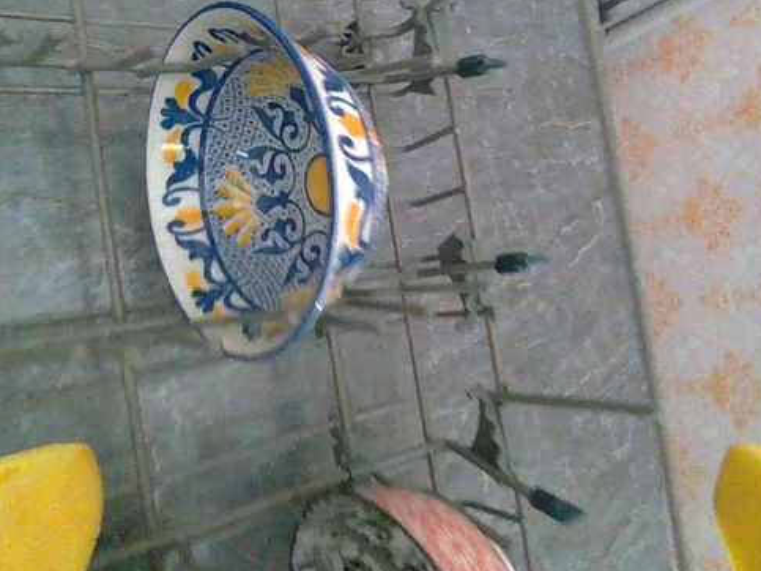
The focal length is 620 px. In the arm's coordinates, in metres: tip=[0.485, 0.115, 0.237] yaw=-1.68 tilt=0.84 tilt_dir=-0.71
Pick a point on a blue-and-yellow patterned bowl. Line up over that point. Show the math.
Blue-and-yellow patterned bowl: pixel (268, 177)
Spot straight below the gripper: (151, 407)
Error right in the image ≈ 0.031 m
Error up in the image ≈ 0.097 m
Image right, in the arm's axes = (cos(yaw), sin(yaw)) = (cos(-1.68), sin(-1.68)) = (-0.109, -0.994)
Image up, in the arm's axes = (-sin(yaw), cos(yaw)) = (0.994, -0.109)
Move = error right × image right + error up × image up = 0.031 × (-0.109, -0.994) + 0.097 × (0.994, -0.109) = (0.093, -0.041) m
New position = tip + move = (0.485, 0.115) + (0.093, -0.041) = (0.578, 0.074) m
Length of the move = √(0.093² + (-0.041)²) = 0.102 m
Already lined up (within 0.02 m)? 0.102 ≥ 0.02, so no
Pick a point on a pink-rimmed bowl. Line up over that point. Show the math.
Pink-rimmed bowl: pixel (402, 563)
Spot straight below the gripper: (151, 407)
Error right in the image ≈ 0.102 m
Error up in the image ≈ -0.069 m
Image right, in the arm's axes = (cos(yaw), sin(yaw)) = (cos(-1.68), sin(-1.68)) = (-0.109, -0.994)
Image up, in the arm's axes = (-sin(yaw), cos(yaw)) = (0.994, -0.109)
Move = error right × image right + error up × image up = 0.102 × (-0.109, -0.994) + (-0.069) × (0.994, -0.109) = (-0.080, -0.094) m
New position = tip + move = (0.485, 0.115) + (-0.080, -0.094) = (0.405, 0.021) m
Length of the move = √((-0.080)² + (-0.094)²) = 0.123 m
Already lined up (within 0.02 m)? 0.123 ≥ 0.02, so no
